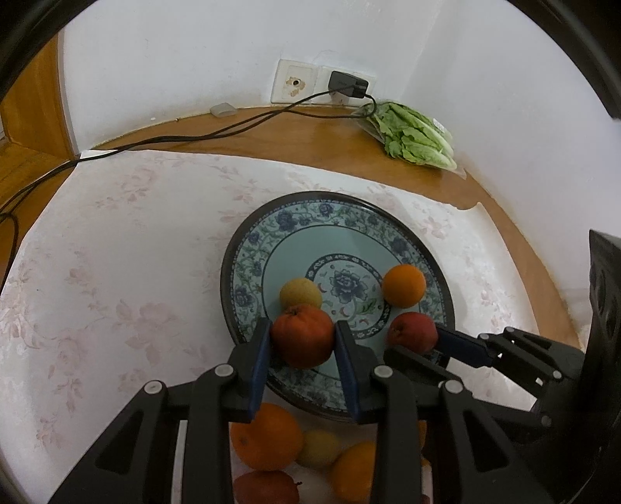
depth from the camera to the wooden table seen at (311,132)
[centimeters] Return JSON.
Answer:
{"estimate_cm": 31.8}
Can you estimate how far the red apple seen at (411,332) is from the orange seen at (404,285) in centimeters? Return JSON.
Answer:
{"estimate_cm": 3.5}
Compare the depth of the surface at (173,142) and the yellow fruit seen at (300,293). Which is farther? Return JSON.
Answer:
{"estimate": "surface at (173,142)"}
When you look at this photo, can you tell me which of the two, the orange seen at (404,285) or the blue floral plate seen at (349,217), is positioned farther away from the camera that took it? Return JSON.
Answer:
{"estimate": "blue floral plate"}
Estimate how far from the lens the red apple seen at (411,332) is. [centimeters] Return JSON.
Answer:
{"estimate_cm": 12.7}
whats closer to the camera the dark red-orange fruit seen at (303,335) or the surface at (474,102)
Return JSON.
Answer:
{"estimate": "dark red-orange fruit seen at (303,335)"}
